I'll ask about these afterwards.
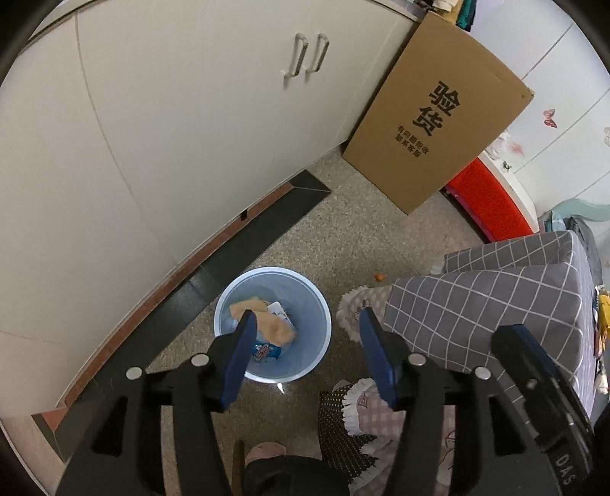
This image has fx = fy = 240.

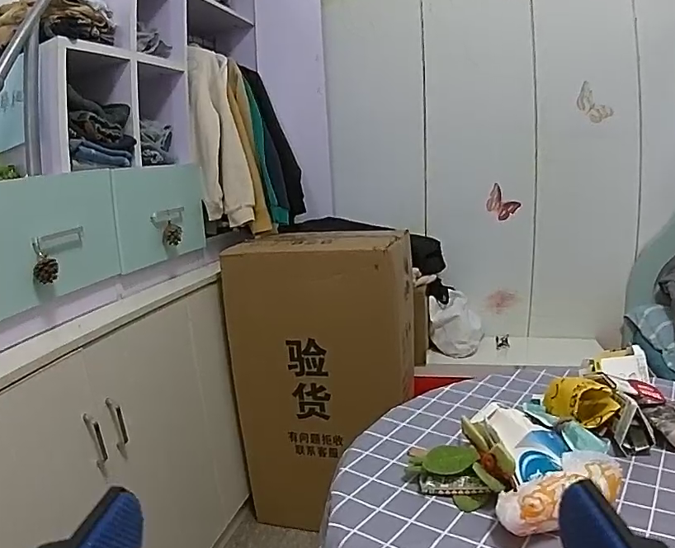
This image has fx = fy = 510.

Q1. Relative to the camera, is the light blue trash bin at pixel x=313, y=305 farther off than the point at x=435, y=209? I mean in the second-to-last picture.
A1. no

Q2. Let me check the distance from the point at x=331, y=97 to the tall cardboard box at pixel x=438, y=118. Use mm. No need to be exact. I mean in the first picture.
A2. It comes to 408 millimeters.

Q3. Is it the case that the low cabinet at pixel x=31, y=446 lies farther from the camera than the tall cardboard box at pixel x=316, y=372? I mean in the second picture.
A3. no

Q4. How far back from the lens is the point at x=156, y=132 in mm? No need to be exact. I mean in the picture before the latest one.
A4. It's 251 millimeters away.

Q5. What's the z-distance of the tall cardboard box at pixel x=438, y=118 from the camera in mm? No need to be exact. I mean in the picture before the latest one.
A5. It's roughly 638 millimeters from the lens.

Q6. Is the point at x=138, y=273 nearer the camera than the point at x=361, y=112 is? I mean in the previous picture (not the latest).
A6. yes

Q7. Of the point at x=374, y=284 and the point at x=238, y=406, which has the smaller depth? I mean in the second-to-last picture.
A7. The point at x=238, y=406 is in front.

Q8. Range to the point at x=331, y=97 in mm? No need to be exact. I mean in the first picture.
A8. Approximately 563 millimeters.

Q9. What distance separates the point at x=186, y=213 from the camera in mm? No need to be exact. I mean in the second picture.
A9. The depth is 1292 millimeters.

